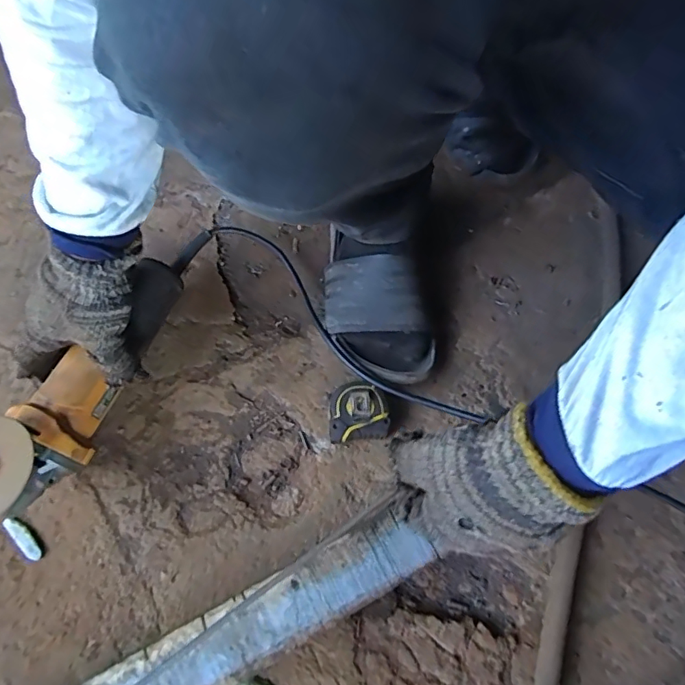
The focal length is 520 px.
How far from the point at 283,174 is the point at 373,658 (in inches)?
16.63

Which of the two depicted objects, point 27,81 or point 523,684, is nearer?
point 27,81

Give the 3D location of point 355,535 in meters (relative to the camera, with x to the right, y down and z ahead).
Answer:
(0.011, 0.163, 0.438)

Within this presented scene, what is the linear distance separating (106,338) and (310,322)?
0.212 m

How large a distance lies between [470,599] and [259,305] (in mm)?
366

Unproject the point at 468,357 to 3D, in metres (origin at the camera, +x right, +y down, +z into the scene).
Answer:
(0.136, 0.016, 0.560)

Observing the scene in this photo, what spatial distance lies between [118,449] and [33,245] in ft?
0.893

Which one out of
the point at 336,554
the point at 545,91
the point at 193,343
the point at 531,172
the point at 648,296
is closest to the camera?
the point at 648,296

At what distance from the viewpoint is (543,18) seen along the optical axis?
0.325 metres

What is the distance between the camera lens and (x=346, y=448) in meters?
0.516

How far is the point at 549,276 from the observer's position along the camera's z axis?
1.948 ft

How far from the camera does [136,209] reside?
1.341 feet

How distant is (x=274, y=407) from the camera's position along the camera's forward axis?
53.3 cm

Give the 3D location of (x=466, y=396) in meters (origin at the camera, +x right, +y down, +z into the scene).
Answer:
(0.129, 0.056, 0.543)

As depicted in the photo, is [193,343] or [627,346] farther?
[193,343]

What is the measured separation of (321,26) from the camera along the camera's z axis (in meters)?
0.151

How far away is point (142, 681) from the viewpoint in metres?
0.388

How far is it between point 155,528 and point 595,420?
39.5 cm

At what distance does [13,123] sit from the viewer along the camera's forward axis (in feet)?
2.208

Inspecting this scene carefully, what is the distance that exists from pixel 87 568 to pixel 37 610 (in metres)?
0.050

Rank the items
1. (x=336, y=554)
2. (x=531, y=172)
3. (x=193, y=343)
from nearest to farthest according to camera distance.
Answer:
1. (x=336, y=554)
2. (x=193, y=343)
3. (x=531, y=172)

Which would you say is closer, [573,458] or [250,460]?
[573,458]

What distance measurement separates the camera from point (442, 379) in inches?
21.41
